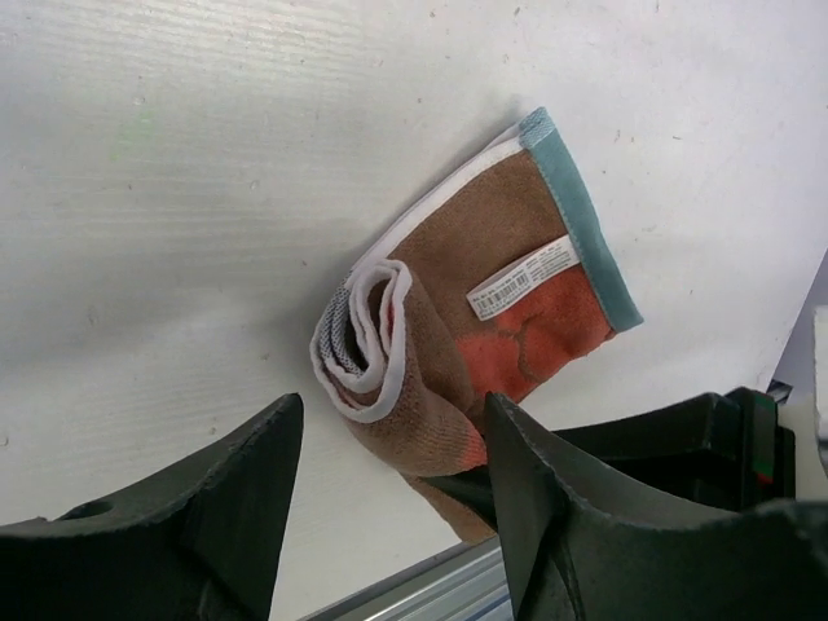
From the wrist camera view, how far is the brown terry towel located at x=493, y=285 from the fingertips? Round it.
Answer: 0.10 metres
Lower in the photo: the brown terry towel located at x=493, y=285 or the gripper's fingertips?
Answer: the gripper's fingertips
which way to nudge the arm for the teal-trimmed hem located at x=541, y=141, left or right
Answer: right
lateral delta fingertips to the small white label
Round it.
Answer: right: 0.06 metres
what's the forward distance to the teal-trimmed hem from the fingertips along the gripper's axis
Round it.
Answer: 0.12 metres
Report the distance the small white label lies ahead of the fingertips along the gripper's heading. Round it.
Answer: 0.09 metres
